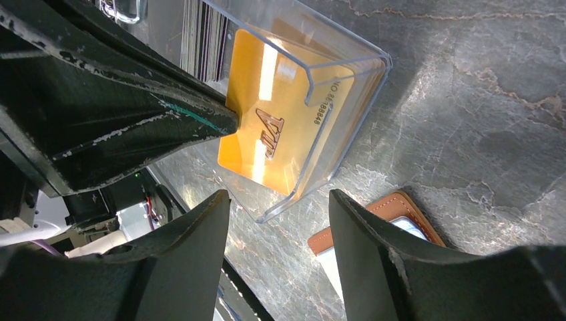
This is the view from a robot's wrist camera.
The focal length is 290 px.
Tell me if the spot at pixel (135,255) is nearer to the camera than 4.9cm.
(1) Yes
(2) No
2
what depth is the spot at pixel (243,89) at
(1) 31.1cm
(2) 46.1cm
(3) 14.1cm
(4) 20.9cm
3
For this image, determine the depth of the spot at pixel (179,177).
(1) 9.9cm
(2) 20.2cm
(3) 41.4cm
3
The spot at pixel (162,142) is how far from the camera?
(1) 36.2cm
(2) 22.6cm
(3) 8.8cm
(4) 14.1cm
4
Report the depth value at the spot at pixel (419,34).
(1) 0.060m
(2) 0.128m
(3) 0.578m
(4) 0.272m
2
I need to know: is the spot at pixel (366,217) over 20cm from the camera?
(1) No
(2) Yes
1
